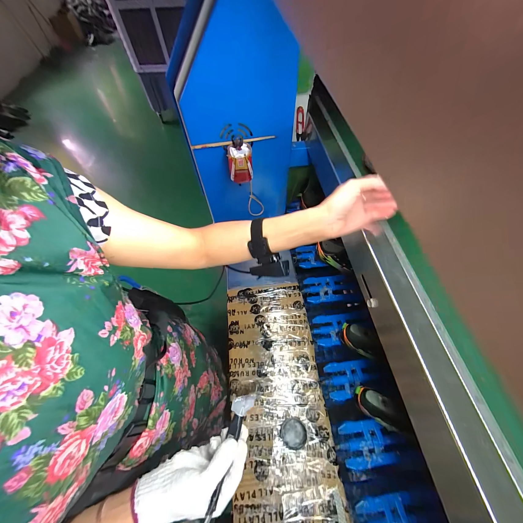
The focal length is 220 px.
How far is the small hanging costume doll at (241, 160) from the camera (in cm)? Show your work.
Edge pixels: (237, 136), (240, 185)
Actual size: about 13.8 cm
Size in the image = sqrt((240 - 237)^2 + (185 - 136)^2) = 49 px
Distance from the camera = focal length * actual size / size in the image = 220 * 13.8 / 49 = 62.0 cm
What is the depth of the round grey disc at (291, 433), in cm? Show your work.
Edge pixels: (294, 417), (294, 450)
Actual size: about 7.9 cm
Size in the image = 450 - 417 = 33 px
Distance from the camera = focal length * actual size / size in the image = 220 * 7.9 / 33 = 52.7 cm
